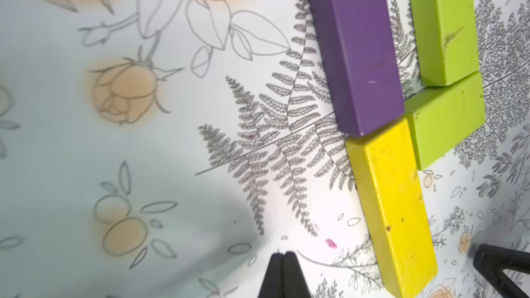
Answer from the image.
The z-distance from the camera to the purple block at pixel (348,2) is 10 centimeters.
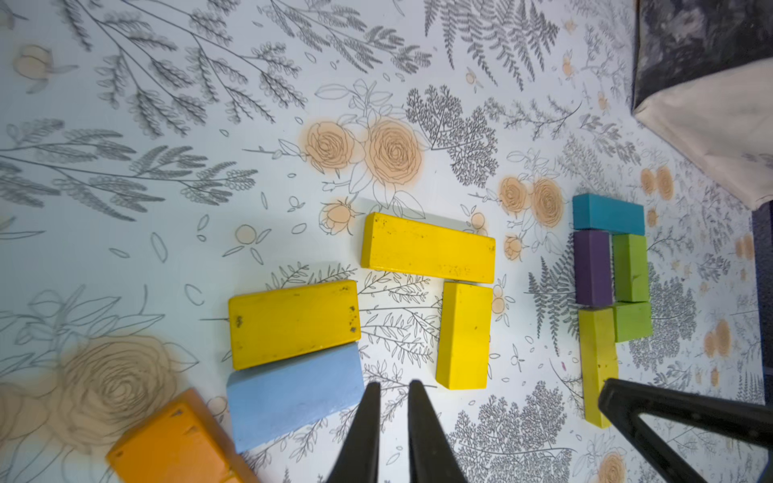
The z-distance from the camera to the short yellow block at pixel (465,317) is 17 centimeters.
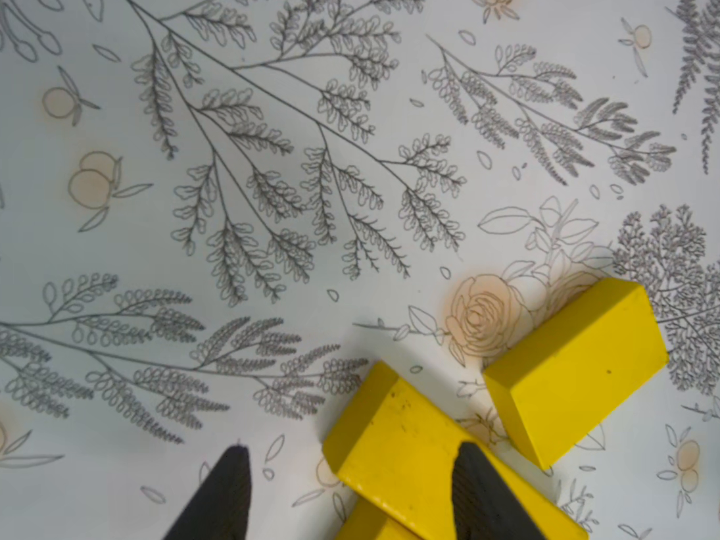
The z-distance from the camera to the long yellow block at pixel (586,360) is 14 centimeters.
